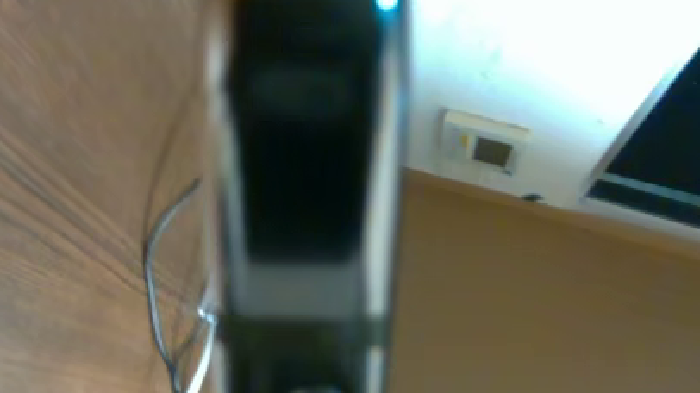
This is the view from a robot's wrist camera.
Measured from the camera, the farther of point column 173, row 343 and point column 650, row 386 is point column 650, row 386.
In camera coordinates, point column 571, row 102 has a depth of 72.4 cm.
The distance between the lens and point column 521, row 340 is 89.3 cm.
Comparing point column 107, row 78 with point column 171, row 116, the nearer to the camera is point column 107, row 78.
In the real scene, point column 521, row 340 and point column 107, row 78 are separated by 76.3 cm, point to point.
